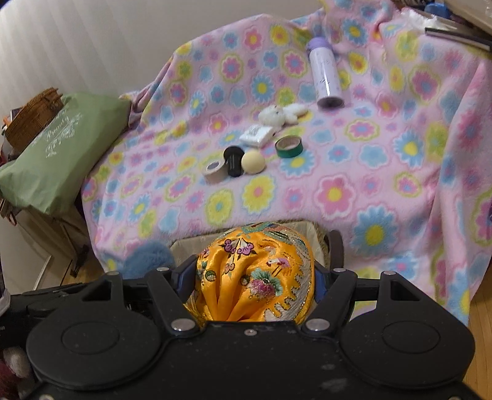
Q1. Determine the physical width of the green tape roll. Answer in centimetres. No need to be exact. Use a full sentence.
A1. The physical width of the green tape roll comes out to 5 cm.

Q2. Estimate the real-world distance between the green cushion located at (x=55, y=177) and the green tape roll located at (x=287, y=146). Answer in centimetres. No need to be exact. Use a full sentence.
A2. distance from the green cushion located at (x=55, y=177) to the green tape roll located at (x=287, y=146) is roughly 57 cm

